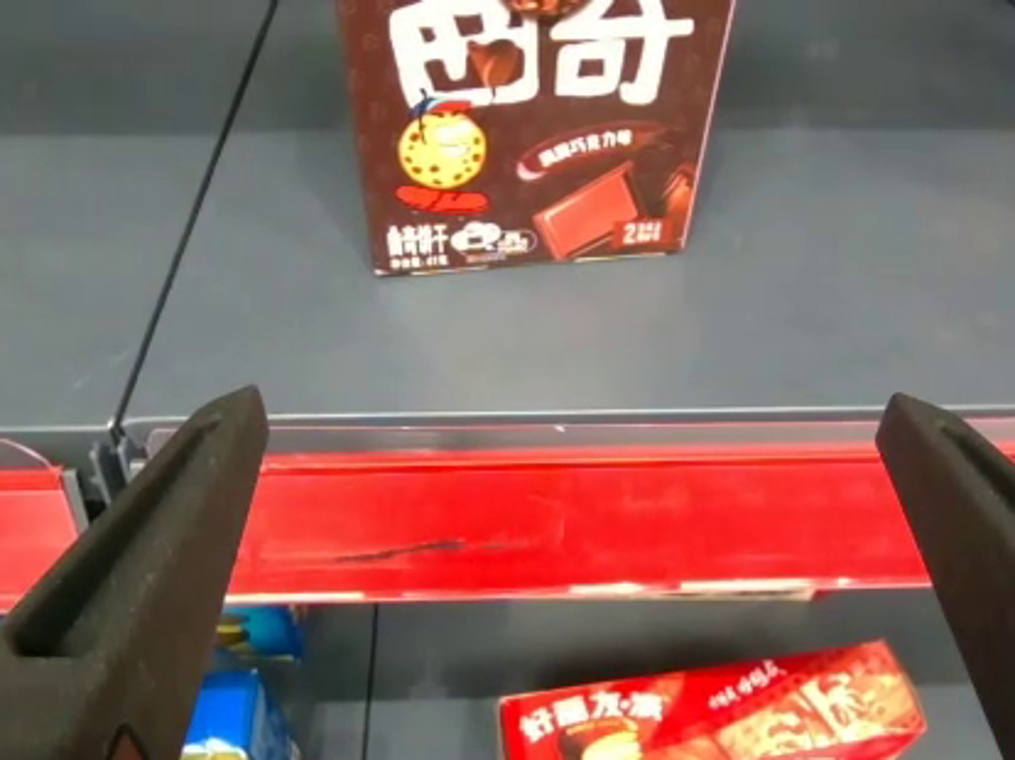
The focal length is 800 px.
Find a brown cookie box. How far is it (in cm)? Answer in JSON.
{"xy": [535, 123], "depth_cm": 20.6}
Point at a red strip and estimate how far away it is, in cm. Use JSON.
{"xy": [525, 513], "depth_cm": 21.2}
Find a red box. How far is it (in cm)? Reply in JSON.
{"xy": [709, 736], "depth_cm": 46.2}
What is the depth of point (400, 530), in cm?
21.2
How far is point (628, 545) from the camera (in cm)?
21.8
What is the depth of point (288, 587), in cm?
21.6
